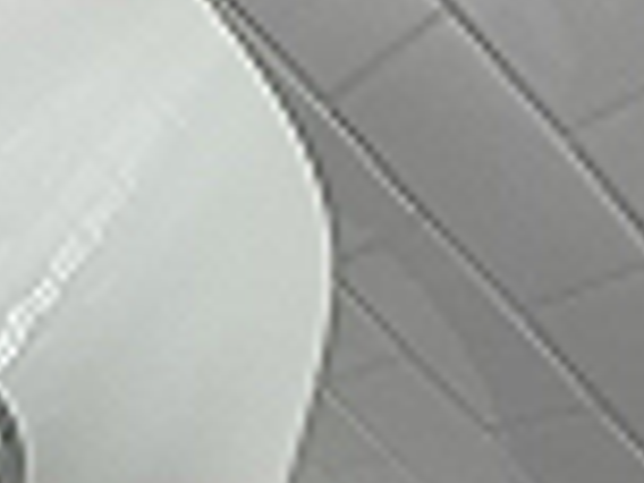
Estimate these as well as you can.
pixel x=487, y=317 camera depth - 42.7 cm
depth separation pixel x=72, y=394 to pixel x=487, y=63 - 13.3 cm
distance pixel x=72, y=394 to pixel x=139, y=377 - 2.3 cm
